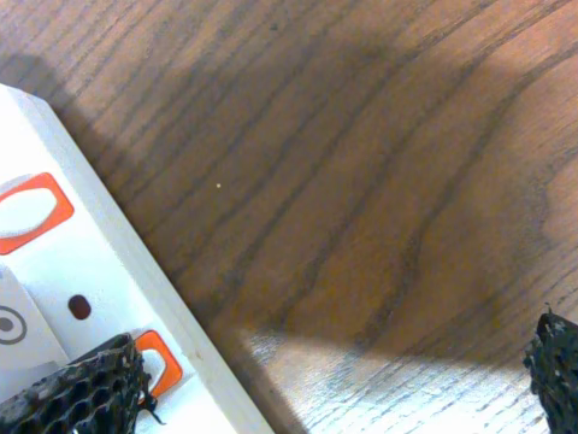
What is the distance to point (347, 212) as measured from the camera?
117 millimetres

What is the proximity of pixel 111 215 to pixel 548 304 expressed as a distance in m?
0.131

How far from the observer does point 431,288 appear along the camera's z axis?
0.111 m

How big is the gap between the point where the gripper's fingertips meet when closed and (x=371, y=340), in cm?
2.6

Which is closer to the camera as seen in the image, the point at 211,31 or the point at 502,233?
the point at 502,233

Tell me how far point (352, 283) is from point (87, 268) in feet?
0.243

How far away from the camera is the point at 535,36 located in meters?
0.106

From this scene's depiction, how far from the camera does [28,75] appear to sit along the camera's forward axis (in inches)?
5.56

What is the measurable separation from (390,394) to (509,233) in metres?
0.058

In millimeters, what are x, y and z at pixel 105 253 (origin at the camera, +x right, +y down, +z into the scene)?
(-50, 10, 112)

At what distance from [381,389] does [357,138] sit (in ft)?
0.247

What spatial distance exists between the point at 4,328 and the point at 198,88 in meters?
0.082

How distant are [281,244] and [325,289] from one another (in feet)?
0.064

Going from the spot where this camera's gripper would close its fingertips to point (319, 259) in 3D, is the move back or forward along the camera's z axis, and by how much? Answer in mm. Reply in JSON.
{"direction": "forward", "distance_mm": 24}

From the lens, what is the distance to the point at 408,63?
11.3cm

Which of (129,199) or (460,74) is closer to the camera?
(460,74)

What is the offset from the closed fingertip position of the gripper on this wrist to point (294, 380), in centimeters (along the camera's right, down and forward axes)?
(-0.6, 1.5, 2.5)

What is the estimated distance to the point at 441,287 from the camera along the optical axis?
110mm

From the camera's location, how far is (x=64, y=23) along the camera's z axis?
0.138 m

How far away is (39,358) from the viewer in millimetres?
89

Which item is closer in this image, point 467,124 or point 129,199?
point 467,124

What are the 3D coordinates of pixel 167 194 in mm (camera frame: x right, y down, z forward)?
(-38, -7, 129)

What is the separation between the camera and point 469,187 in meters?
0.109

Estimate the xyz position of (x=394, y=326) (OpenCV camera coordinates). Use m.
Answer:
(0.031, 0.032, 0.113)

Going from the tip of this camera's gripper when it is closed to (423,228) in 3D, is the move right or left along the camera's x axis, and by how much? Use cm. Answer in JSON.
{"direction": "right", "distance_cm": 3.1}
